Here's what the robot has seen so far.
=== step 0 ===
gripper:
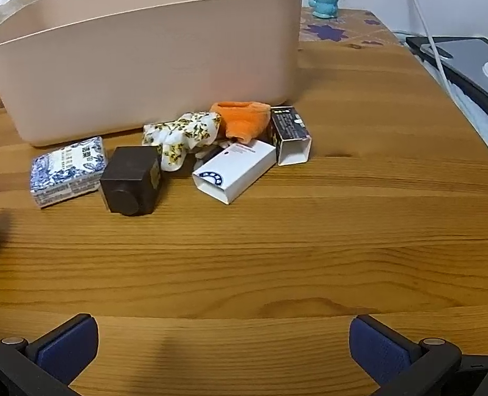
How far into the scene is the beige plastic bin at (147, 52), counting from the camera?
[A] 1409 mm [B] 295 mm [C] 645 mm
B
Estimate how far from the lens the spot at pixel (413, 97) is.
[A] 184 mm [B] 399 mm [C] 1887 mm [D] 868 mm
B
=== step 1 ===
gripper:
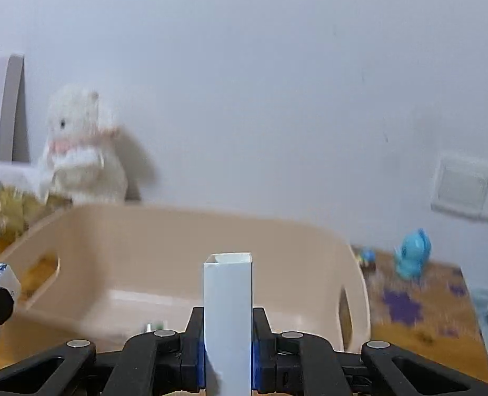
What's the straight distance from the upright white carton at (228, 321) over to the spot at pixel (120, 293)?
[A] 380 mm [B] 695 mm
A
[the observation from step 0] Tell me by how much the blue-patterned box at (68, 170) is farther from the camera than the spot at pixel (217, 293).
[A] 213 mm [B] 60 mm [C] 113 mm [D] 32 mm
B
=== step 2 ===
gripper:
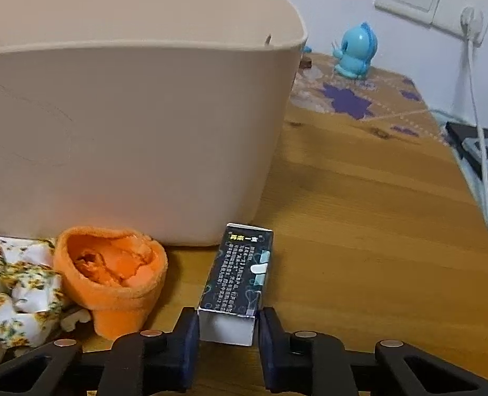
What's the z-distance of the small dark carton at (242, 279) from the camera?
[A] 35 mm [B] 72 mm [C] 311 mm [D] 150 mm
D
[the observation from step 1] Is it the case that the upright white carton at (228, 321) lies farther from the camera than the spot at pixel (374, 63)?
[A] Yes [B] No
B
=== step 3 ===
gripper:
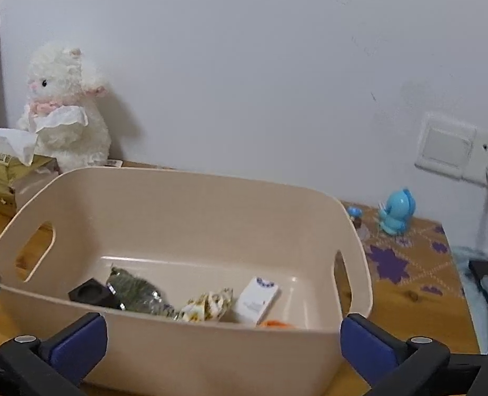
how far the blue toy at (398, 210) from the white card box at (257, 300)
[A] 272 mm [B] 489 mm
A
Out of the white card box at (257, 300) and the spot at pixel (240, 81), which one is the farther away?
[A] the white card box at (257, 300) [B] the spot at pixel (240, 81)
B
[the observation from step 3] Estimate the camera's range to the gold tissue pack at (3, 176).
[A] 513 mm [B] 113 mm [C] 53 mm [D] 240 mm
A
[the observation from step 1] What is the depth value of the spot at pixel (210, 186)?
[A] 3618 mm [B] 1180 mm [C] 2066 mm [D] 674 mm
D
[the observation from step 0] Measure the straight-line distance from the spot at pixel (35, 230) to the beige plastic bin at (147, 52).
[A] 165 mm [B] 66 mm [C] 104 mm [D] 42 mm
A
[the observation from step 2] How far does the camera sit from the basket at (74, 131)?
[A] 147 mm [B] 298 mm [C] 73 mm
A
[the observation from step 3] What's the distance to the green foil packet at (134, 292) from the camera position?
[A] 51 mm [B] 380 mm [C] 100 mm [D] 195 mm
B
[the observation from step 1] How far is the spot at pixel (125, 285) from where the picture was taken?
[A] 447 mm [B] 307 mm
A
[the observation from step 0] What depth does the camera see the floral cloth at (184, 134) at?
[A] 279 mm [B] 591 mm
A
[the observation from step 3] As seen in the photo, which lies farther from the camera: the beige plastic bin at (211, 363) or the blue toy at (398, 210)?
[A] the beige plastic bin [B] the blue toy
B
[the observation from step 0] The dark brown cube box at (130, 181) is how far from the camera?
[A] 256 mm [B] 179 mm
A
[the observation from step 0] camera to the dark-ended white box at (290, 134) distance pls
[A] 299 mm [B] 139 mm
A
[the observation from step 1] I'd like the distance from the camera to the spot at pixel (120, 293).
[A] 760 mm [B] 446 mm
B
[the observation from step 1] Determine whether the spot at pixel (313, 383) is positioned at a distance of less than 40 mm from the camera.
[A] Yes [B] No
B
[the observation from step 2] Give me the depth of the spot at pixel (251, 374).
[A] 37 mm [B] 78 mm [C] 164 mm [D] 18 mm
C
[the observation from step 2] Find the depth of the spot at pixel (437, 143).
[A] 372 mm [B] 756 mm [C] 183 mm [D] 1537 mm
A
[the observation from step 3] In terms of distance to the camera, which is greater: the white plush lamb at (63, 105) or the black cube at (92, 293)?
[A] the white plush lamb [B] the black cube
A
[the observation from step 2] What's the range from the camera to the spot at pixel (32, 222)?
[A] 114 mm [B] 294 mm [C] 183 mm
C
